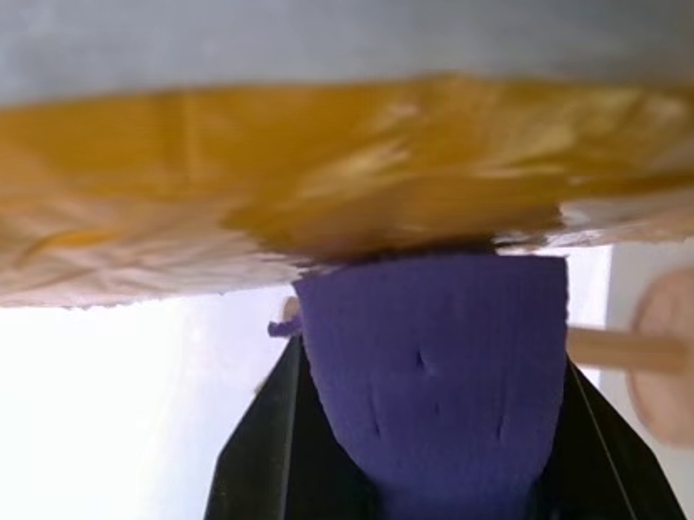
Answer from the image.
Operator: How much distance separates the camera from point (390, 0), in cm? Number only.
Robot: 3.9
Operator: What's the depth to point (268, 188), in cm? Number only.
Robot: 5.0
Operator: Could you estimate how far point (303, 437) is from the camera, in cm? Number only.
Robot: 6.2
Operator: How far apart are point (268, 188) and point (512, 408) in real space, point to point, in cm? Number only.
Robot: 3.0
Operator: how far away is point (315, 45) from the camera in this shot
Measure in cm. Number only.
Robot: 4.0
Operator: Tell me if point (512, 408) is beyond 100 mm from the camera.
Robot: Nope
